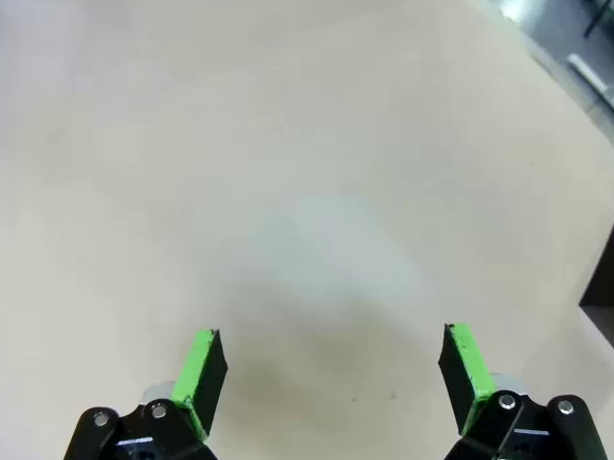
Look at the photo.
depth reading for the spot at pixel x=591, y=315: 10.6 in.
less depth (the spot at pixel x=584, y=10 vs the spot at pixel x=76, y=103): The spot at pixel x=76, y=103.
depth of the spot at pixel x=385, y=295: 10.2 in.
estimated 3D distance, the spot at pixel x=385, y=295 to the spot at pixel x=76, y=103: 10.5 in.
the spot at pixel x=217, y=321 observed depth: 9.7 in.
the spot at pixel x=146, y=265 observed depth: 9.6 in.
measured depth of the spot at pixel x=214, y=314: 9.7 in.
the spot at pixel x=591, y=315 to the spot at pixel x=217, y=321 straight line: 12.0 in.
